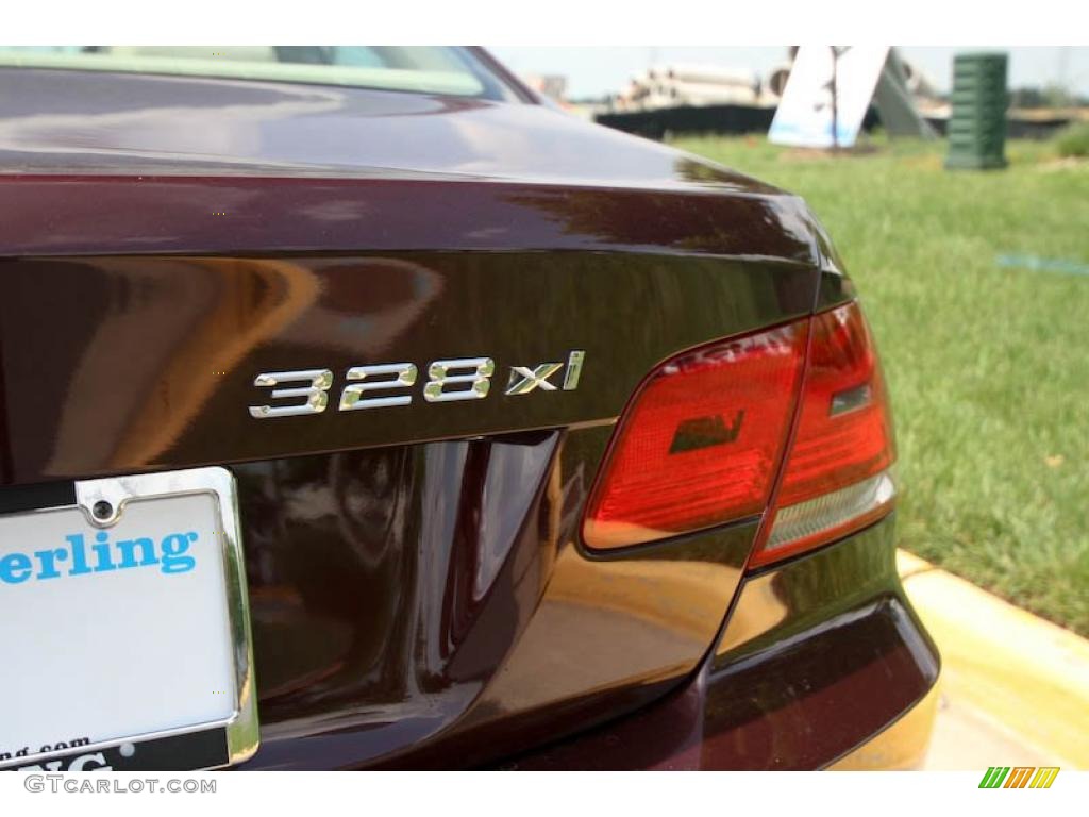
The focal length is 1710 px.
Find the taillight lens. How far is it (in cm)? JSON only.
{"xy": [755, 443], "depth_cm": 122.1}
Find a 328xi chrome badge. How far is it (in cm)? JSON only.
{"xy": [403, 379], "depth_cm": 107.2}
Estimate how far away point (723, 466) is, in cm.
121.2
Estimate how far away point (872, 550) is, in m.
1.323
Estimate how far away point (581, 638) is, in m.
1.183
